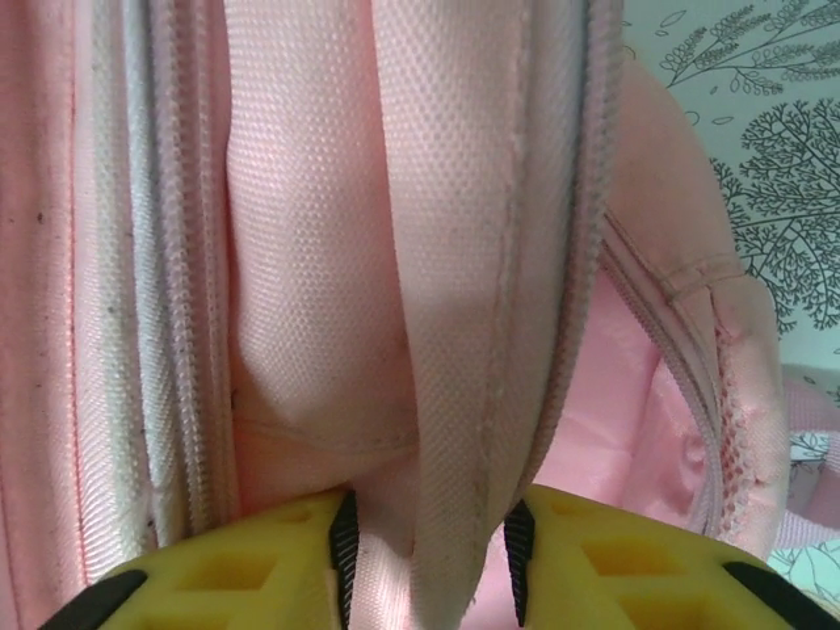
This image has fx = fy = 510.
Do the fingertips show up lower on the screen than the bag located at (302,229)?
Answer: Yes.
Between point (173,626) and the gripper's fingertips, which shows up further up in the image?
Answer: The gripper's fingertips.
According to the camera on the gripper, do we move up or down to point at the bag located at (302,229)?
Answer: Up.
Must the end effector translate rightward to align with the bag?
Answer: No.
